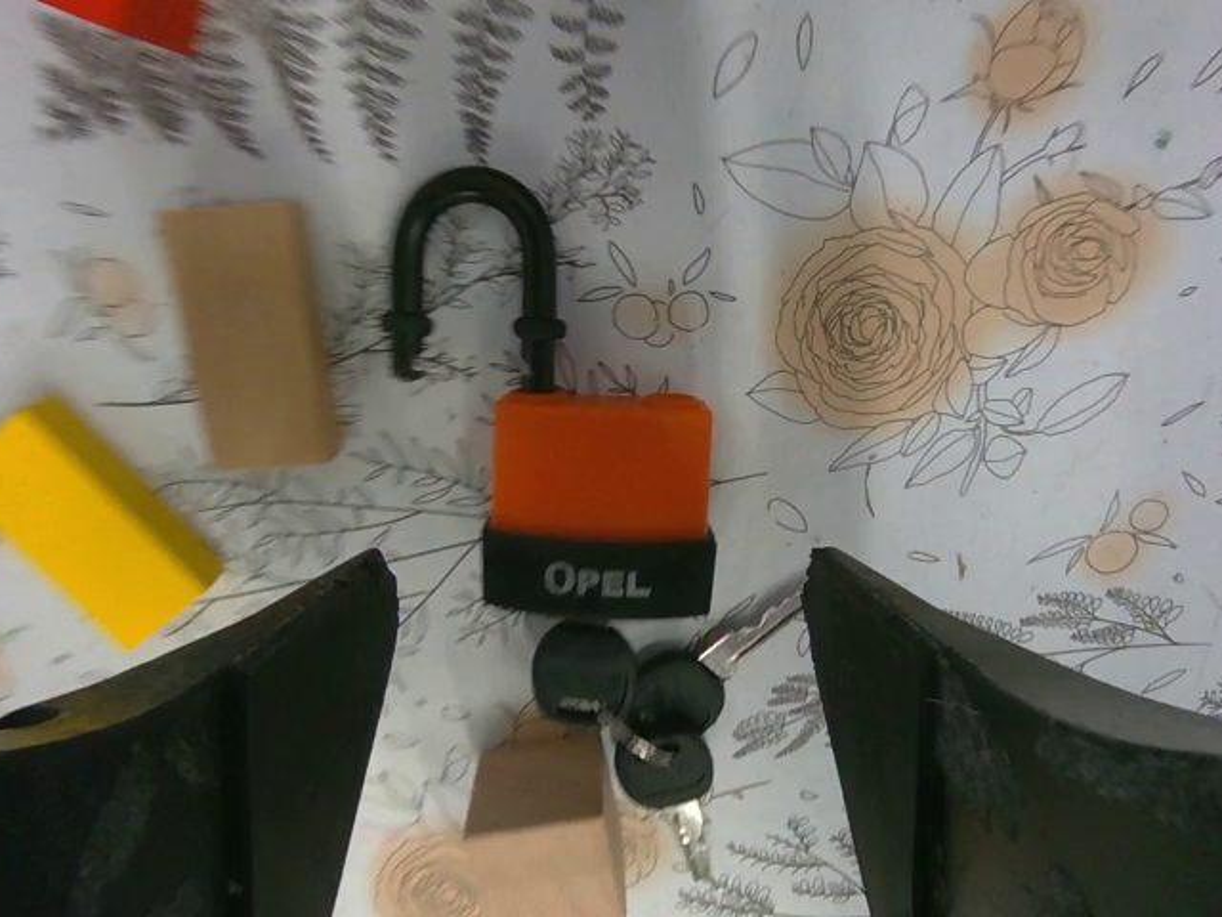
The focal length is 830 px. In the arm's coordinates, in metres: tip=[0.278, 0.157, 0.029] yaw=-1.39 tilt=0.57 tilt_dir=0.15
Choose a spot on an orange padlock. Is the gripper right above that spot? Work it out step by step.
Orange padlock: pixel (598, 539)
Going straight down, the gripper lands at: (598, 551)
Offset right in the image ≈ 0.000 m
Offset up in the image ≈ 0.002 m
Image right, in the arm's axes = (cos(yaw), sin(yaw)) = (cos(-1.39), sin(-1.39)) = (0.180, -0.984)
Image up, in the arm's axes = (-sin(yaw), cos(yaw)) = (0.984, 0.180)
Move = offset right · image right + offset up · image up = 0.000 · (0.180, -0.984) + 0.002 · (0.984, 0.180) = (0.002, 0.000) m
New position = tip + move = (0.278, 0.157) + (0.002, 0.000) = (0.280, 0.157) m
Distance to move = √(0.002² + 0.000²) = 0.002 m
Lined up (within 0.02 m)? 0.002 < 0.02, so yes
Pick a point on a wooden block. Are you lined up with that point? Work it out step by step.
Wooden block: pixel (239, 247)
Going straight down, the gripper lands at: (598, 551)
Offset right in the image ≈ -0.065 m
Offset up in the image ≈ 0.057 m
Image right, in the arm's axes = (cos(yaw), sin(yaw)) = (cos(-1.39), sin(-1.39)) = (0.180, -0.984)
Image up, in the arm's axes = (-sin(yaw), cos(yaw)) = (0.984, 0.180)
Move = offset right · image right + offset up · image up = -0.065 · (0.180, -0.984) + 0.057 · (0.984, 0.180) = (0.044, 0.074) m
New position = tip + move = (0.278, 0.157) + (0.044, 0.074) = (0.322, 0.231) m
Distance to move = √(0.044² + 0.074²) = 0.086 m
Lined up (within 0.02 m)? 0.086 ≥ 0.02, so no
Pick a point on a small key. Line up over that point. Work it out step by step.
Small key: pixel (676, 705)
Going straight down, the gripper lands at: (598, 551)
Offset right in the image ≈ 0.017 m
Offset up in the image ≈ -0.044 m
Image right, in the arm's axes = (cos(yaw), sin(yaw)) = (cos(-1.39), sin(-1.39)) = (0.180, -0.984)
Image up, in the arm's axes = (-sin(yaw), cos(yaw)) = (0.984, 0.180)
Move = offset right · image right + offset up · image up = 0.017 · (0.180, -0.984) + (-0.044) · (0.984, 0.180) = (-0.040, -0.025) m
New position = tip + move = (0.278, 0.157) + (-0.040, -0.025) = (0.238, 0.132) m
Distance to move = √((-0.040)² + (-0.025)²) = 0.047 m
Lined up to begin with (within 0.02 m)? 0.047 ≥ 0.02, so no
